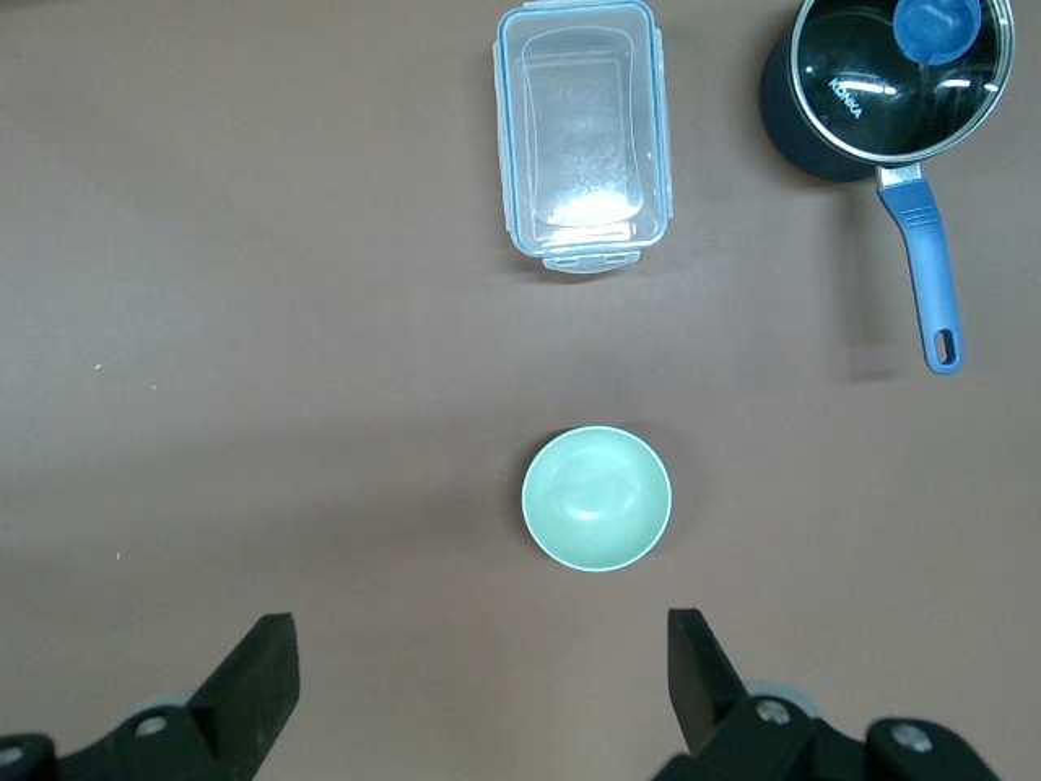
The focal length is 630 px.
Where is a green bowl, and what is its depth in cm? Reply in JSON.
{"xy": [597, 492], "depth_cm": 61.5}
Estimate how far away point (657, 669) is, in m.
0.634
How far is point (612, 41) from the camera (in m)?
0.528
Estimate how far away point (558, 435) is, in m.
0.616
